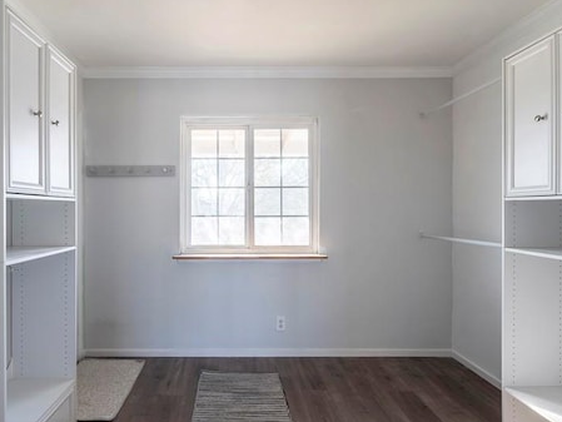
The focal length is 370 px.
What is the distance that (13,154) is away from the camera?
1514 millimetres

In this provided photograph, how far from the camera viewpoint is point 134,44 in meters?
2.70

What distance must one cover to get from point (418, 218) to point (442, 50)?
4.48 feet

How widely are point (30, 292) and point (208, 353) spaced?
62.5 inches

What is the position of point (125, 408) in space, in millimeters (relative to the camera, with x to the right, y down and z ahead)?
(-994, 1260, 2324)

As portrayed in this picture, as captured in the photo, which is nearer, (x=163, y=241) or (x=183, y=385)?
(x=183, y=385)

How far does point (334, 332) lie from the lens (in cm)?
328

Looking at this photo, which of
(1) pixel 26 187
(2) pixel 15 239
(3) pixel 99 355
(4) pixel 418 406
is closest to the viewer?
(1) pixel 26 187

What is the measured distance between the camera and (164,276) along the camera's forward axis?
3.17m

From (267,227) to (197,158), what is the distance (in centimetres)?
88

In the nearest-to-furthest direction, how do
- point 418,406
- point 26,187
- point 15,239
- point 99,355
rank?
point 26,187, point 15,239, point 418,406, point 99,355

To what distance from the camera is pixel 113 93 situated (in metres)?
3.15

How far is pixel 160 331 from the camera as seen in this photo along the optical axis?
3169 mm

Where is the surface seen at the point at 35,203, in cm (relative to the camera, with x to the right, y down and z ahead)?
(-141, -4, 206)

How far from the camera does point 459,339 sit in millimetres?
3273

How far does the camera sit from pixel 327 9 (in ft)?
7.51

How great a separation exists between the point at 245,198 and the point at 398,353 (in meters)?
1.90

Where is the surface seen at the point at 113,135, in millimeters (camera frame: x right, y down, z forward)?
(-1457, -650, 3152)

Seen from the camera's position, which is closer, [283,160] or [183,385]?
[183,385]

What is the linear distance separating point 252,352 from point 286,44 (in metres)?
2.50

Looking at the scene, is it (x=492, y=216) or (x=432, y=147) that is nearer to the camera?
(x=492, y=216)

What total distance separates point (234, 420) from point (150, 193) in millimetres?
1896

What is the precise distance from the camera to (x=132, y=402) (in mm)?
2399
